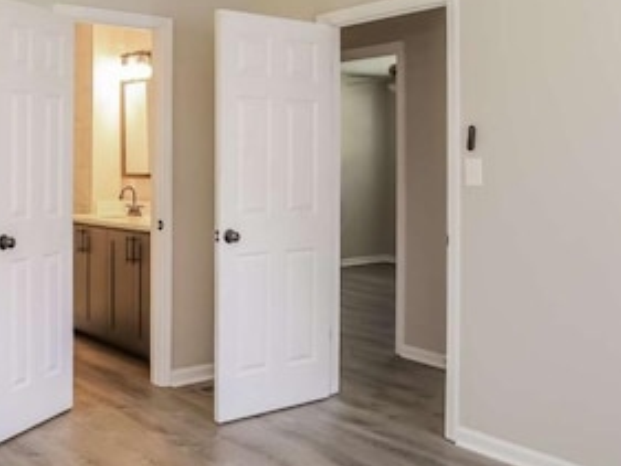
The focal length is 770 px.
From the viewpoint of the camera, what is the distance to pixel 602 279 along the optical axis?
3262mm

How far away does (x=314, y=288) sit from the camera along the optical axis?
4257 mm

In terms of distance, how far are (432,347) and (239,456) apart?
7.33 ft

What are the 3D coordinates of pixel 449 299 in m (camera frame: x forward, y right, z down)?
(3.75, 0.62, 0.31)

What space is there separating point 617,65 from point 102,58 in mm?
3765

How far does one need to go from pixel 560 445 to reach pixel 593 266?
0.75 metres

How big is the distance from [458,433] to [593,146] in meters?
1.40

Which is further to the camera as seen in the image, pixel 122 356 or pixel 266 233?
pixel 122 356

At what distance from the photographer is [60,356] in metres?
3.75

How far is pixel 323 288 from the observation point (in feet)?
14.1

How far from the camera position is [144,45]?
18.3 ft

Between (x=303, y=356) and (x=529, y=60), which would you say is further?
(x=303, y=356)

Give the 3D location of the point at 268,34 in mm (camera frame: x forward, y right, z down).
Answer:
(3950, -224, -1013)

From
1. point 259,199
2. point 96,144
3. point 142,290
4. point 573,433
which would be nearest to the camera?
point 573,433

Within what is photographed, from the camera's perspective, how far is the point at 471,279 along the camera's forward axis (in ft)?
12.0

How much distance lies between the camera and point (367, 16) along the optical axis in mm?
4035

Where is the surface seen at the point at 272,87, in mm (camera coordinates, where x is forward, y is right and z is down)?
(3989, -204, -749)

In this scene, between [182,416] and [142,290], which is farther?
[142,290]

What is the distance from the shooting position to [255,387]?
3.96 m

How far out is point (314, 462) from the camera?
3374mm

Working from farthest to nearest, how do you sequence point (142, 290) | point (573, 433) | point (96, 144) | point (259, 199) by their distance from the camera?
point (96, 144) → point (142, 290) → point (259, 199) → point (573, 433)

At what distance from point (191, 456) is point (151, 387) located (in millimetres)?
1072

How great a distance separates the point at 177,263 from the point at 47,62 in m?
1.41
